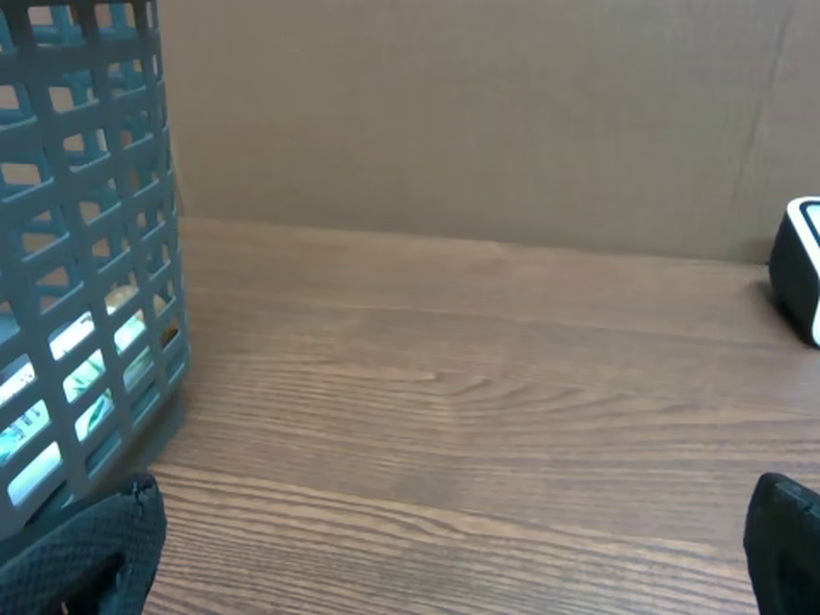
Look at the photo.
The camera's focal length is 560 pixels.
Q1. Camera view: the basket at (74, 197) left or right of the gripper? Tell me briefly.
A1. Measured against the claw, the basket at (74, 197) lies left.

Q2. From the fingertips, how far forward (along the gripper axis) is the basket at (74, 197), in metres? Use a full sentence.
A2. For the fingertips to be even with the basket at (74, 197), the arm must advance 0.15 m.

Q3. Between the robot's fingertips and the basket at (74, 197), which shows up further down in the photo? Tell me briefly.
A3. The robot's fingertips are further down in the photo.

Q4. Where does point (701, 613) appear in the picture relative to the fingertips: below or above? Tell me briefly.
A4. Point (701, 613) appears below the fingertips in the picture.

